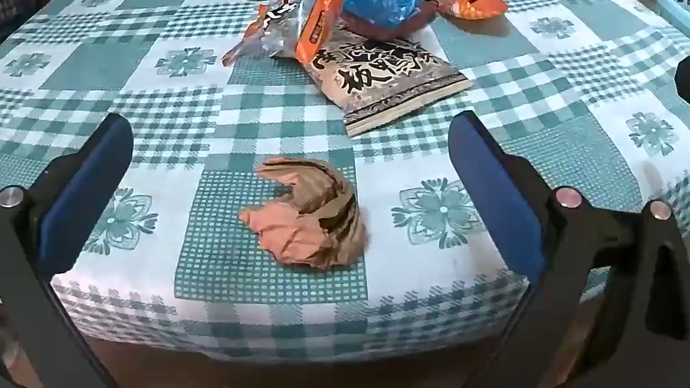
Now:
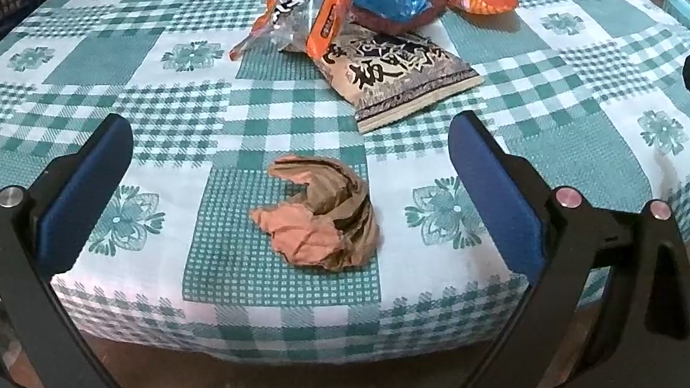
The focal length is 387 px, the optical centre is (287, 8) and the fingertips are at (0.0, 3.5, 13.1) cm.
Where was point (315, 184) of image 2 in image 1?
[301, 185]
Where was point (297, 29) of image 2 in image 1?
[287, 35]
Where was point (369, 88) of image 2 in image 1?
[357, 93]
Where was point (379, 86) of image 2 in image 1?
[366, 90]
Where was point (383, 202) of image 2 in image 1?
[370, 203]
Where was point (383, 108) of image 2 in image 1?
[371, 112]
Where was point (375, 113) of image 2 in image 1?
[363, 117]
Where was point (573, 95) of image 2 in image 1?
[562, 98]
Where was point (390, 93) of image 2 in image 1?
[378, 97]
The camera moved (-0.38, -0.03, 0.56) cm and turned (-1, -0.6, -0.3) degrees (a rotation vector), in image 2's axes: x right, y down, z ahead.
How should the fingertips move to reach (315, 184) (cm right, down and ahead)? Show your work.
Same point in image 1: (301, 185)
Lens distortion: too large to triangulate
Depth ~ 13.2 cm
Right of the camera ~ 1.0 cm
Down from the camera ~ 6.5 cm
From the fingertips = (right, down, depth) - fingertips = (1.0, 6.5, 13.2) - (0.0, 3.5, 13.1) = (1.0, 3.0, 0.1) cm
Would the fingertips close on that exact spot? no
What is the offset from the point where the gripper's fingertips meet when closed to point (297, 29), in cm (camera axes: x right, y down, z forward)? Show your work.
Same point in image 1: (287, 35)
Lens distortion: small
Without the rotation = (287, 35) rotated by (1, 0.6, 0.3) degrees = (291, 28)
Disparity in x = 291 - 297 = -6 px, too small to triangulate
Depth ~ 23.1 cm
Right of the camera = (x - centre x) * depth / focal length = (297 - 287) * 23.1 / 387 = 0.6 cm
Down from the camera = (y - centre y) * depth / focal length = (29 - 8) * 23.1 / 387 = 1.3 cm
From the fingertips = (right, down, depth) - fingertips = (0.6, 1.3, 23.1) - (0.0, 3.5, 13.1) = (0.6, -2.2, 10.0) cm
Would the fingertips close on that exact spot? no
